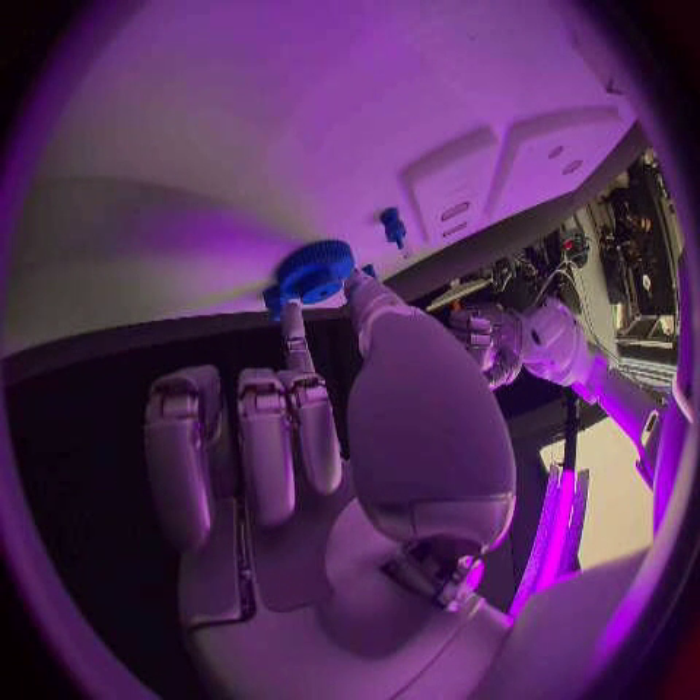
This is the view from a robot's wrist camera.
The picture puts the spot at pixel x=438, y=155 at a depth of 7 centimetres.
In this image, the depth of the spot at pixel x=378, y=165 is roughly 7 centimetres.
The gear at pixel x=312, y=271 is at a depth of 13 centimetres.
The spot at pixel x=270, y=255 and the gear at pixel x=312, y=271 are 3 centimetres apart.
